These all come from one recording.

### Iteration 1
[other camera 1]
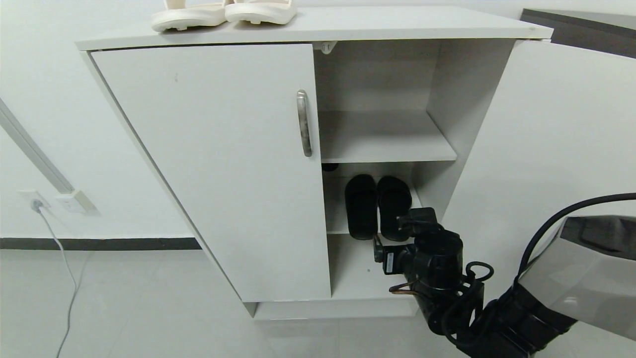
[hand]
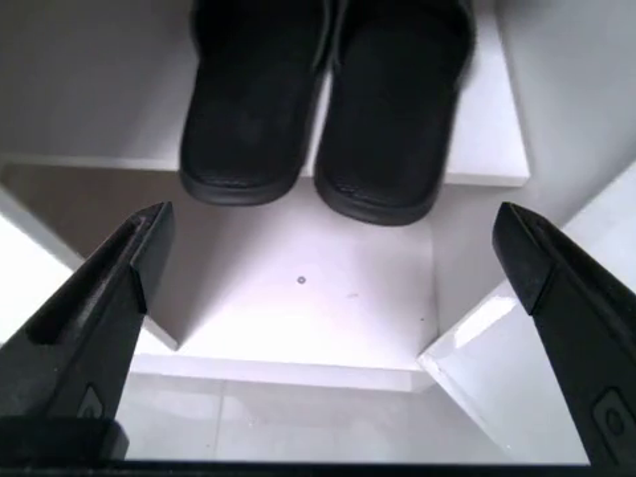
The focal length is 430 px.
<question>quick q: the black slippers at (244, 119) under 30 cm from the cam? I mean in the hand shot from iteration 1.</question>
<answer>Yes.</answer>
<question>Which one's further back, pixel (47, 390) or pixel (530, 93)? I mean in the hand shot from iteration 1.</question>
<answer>Pixel (530, 93).</answer>

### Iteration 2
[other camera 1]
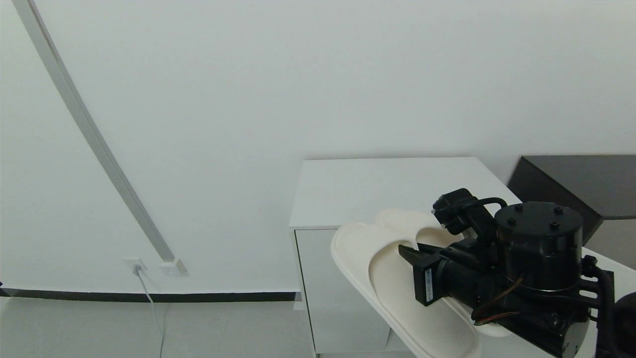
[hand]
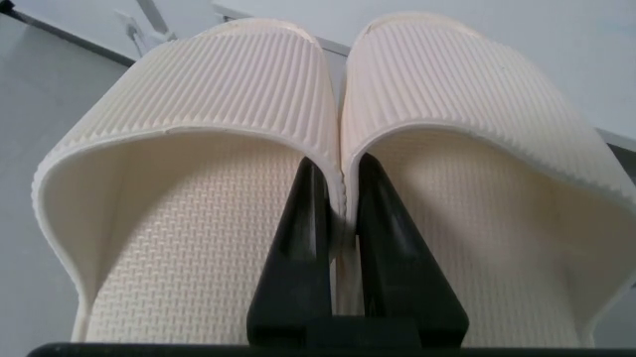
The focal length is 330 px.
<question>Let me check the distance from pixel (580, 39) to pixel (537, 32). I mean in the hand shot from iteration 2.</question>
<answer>3.4 cm.</answer>
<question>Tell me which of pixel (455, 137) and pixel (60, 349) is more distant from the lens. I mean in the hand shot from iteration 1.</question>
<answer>Pixel (455, 137).</answer>
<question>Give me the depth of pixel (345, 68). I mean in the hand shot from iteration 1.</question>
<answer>24.1 cm.</answer>
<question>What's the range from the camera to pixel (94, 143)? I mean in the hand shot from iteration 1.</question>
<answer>26.1 cm.</answer>
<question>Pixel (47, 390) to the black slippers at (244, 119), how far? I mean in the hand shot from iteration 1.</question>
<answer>19.3 cm.</answer>
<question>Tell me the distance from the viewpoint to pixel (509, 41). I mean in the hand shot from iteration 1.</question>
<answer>26.9 cm.</answer>
